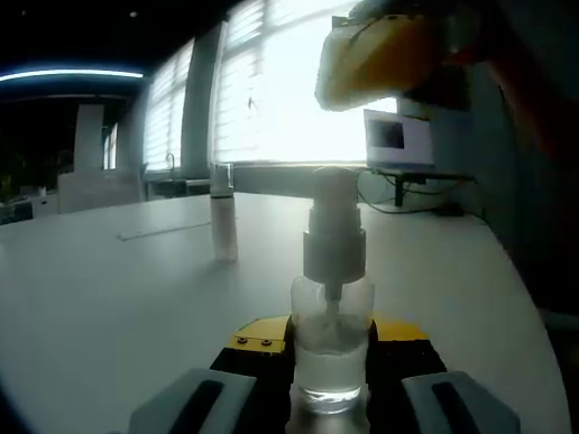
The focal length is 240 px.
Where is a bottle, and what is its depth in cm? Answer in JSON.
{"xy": [332, 297], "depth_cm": 7.8}
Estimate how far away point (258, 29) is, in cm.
162.3
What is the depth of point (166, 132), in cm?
267.4
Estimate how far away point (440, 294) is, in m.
0.20
